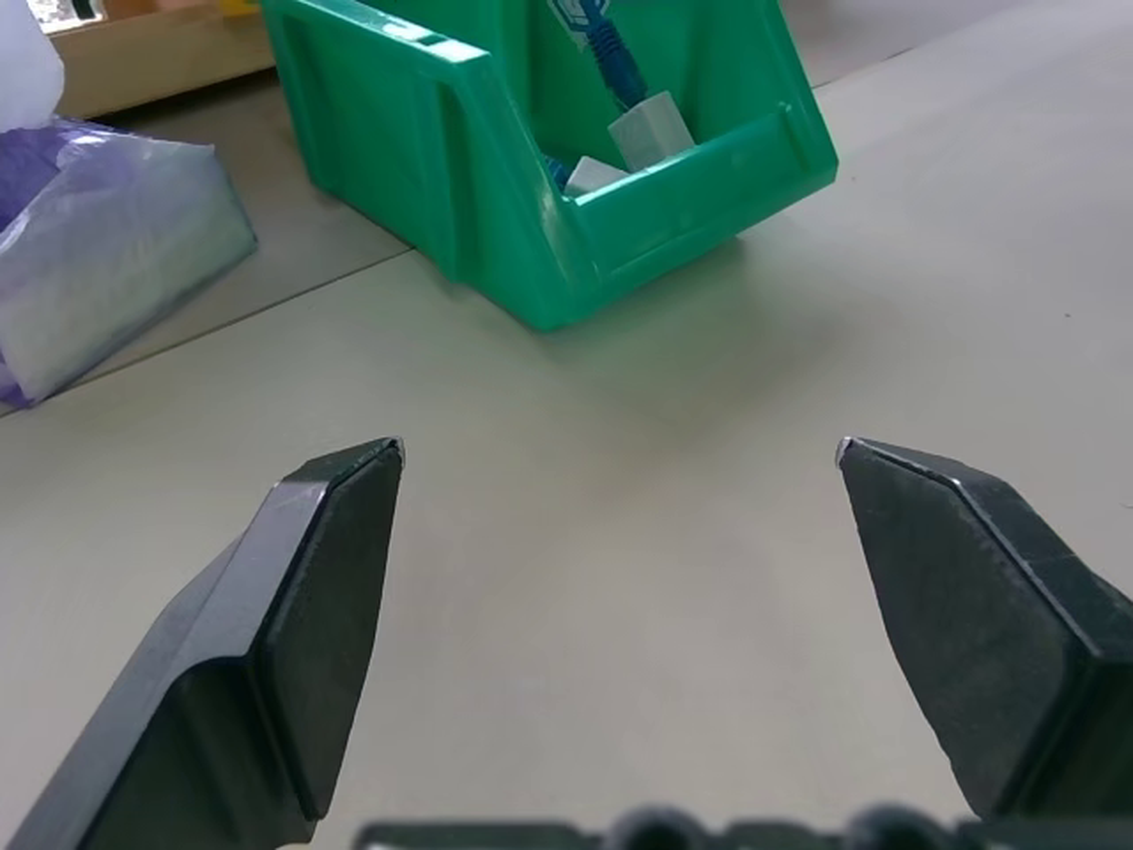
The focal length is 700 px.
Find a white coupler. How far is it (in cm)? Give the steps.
Location: (650, 130)
Edge pixels: (619, 148), (680, 117)
Apparent span = sqrt((680 - 619)^2 + (148 - 117)^2) = 68 px
True span: about 2.3 cm
Distance from the camera = focal length * true span / apparent span = 700 * 2.3 / 68 = 23.7 cm
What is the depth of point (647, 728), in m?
0.130
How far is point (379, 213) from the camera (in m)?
0.247
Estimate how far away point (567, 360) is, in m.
0.206
